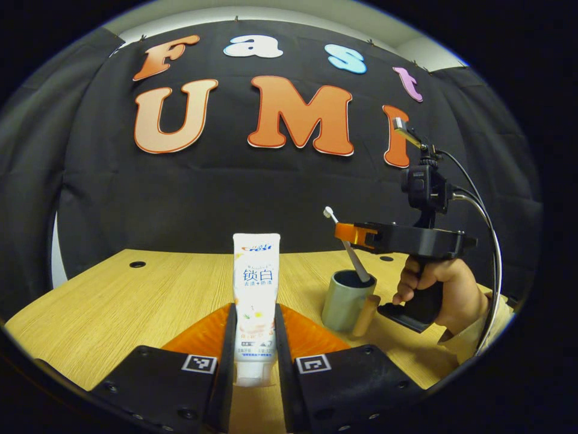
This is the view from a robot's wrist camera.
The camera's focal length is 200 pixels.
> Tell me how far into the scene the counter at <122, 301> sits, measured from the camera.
25.7 centimeters or so.
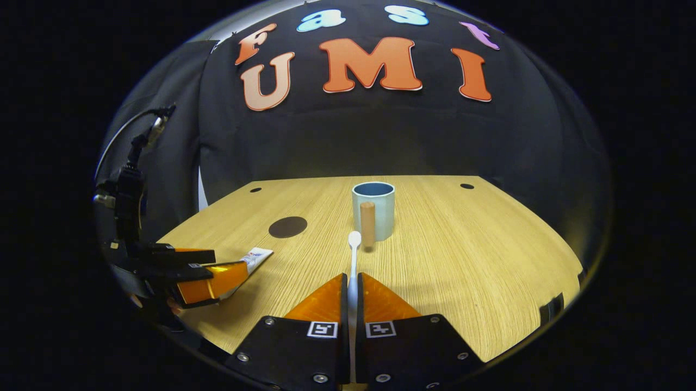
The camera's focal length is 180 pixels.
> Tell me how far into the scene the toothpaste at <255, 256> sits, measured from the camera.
24.9 centimeters or so.
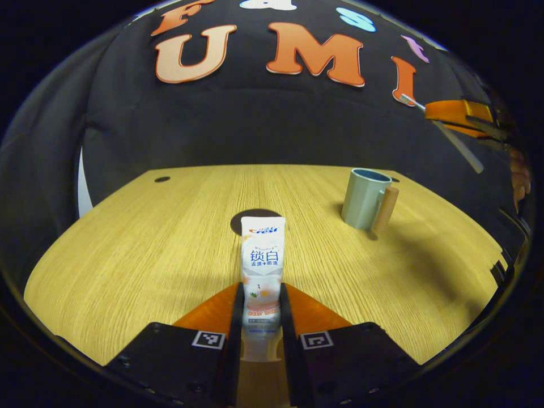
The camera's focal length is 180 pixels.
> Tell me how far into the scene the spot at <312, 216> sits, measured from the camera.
34.6 centimeters or so.
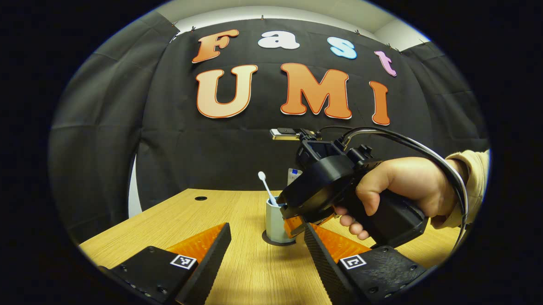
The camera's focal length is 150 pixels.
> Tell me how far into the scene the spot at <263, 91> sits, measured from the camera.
66.5 centimeters or so.
